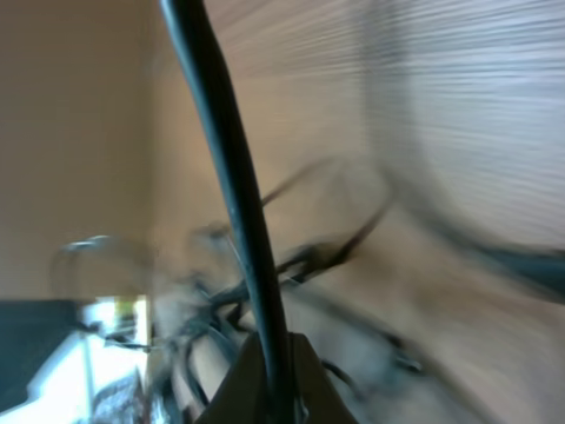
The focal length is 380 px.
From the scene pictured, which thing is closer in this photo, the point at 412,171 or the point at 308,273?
the point at 412,171

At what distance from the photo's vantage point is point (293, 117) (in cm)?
21.3

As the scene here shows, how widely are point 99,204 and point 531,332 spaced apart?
81.6cm

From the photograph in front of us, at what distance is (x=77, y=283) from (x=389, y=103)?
858mm

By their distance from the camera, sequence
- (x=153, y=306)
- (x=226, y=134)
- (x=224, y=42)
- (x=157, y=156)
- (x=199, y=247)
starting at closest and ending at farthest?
(x=226, y=134) → (x=224, y=42) → (x=199, y=247) → (x=157, y=156) → (x=153, y=306)

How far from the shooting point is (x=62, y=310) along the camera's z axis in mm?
198

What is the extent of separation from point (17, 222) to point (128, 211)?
20.7 cm

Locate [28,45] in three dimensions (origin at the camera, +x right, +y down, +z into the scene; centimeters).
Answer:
(-44.2, -29.0, 65.4)

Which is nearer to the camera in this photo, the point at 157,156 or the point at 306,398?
the point at 306,398

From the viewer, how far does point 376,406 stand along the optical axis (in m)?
0.165

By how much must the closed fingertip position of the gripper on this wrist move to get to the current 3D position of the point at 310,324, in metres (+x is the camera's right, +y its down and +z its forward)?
(0.016, 0.027, 0.116)

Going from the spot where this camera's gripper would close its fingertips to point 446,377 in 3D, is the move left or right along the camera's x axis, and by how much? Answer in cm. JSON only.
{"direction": "right", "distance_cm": 5.7}

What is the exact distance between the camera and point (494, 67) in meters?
0.107

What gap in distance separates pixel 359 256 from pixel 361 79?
0.247 ft

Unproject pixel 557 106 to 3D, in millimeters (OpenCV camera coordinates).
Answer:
(68, -26, 94)

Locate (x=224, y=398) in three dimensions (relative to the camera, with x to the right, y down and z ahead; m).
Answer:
(-0.010, 0.030, 0.062)

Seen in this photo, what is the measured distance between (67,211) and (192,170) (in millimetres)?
478

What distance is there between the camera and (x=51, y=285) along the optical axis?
805 mm

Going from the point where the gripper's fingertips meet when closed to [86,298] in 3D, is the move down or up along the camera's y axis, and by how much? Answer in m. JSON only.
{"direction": "down", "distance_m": 0.158}

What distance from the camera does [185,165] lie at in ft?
1.522

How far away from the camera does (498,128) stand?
108 millimetres

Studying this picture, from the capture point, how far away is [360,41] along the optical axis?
158 millimetres

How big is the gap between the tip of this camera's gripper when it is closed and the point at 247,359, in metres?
0.020

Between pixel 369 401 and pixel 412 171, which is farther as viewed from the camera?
pixel 369 401

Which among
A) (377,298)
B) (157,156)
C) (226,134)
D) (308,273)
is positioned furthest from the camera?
(157,156)

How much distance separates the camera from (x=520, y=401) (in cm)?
10.7

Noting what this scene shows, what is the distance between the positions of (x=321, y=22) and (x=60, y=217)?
754 mm
